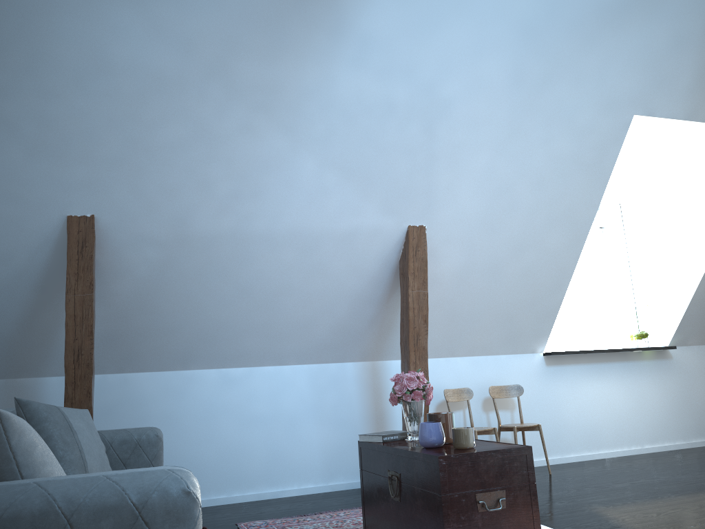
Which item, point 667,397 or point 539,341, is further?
point 667,397

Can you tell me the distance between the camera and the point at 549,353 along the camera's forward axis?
5.36 metres

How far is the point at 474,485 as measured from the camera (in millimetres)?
2357

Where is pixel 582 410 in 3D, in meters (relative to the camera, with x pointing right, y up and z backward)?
(2.06, -1.30, -5.46)

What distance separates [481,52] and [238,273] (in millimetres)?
2146

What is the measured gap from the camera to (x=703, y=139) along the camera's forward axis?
16.5 ft

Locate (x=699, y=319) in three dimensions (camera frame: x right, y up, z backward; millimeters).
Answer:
(3328, -532, -5862)

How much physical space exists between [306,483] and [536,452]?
6.69 ft

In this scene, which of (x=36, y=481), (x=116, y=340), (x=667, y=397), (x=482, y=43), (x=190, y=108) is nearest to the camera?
(x=36, y=481)

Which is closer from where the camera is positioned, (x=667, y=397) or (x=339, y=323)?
(x=339, y=323)

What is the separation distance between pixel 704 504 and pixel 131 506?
11.0 ft

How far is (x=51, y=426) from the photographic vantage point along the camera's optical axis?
282 cm

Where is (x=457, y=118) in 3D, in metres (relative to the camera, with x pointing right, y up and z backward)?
(0.70, 0.97, -4.06)

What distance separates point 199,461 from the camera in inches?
171

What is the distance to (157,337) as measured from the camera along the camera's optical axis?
422 centimetres

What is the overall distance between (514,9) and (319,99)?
1.35 m

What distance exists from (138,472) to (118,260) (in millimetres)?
2726

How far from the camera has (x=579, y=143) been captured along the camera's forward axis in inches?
175

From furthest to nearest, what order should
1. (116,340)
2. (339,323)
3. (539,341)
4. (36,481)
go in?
1. (539,341)
2. (339,323)
3. (116,340)
4. (36,481)

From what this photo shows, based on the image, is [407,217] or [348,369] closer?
[407,217]

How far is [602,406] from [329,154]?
3.52 metres

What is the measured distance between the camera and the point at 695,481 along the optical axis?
4095 millimetres

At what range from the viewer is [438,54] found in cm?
381
